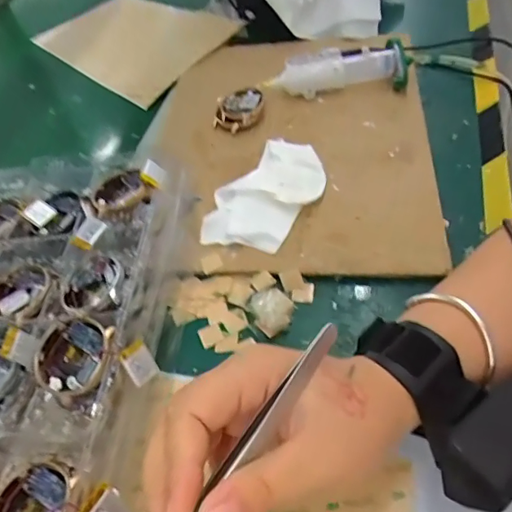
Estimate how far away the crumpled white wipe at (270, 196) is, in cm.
38.9
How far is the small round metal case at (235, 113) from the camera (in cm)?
46.1
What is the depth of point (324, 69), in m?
0.454
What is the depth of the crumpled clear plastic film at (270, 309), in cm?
33.2
